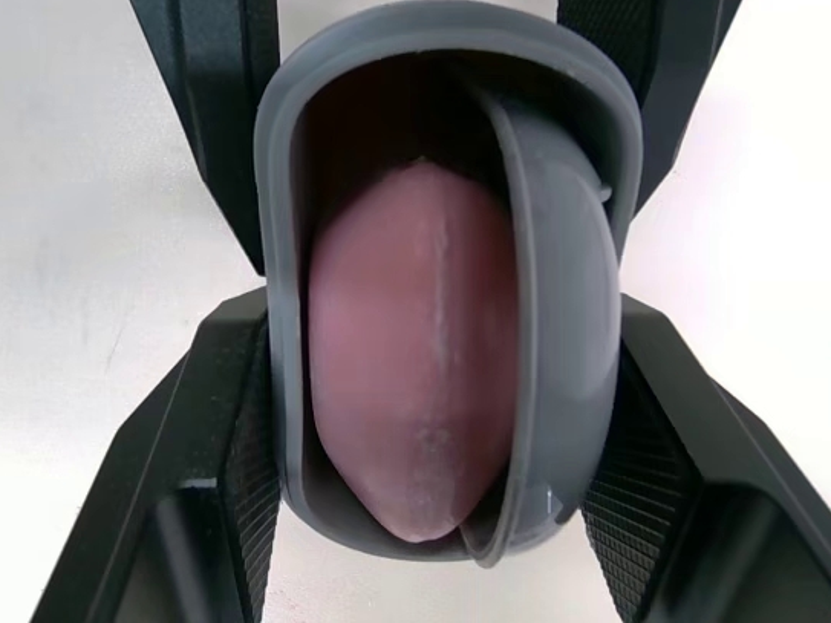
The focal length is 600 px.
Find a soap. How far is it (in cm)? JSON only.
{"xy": [426, 365], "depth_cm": 5.8}
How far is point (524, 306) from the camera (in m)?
0.06
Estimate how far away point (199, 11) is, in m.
0.06
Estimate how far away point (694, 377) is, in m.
0.07
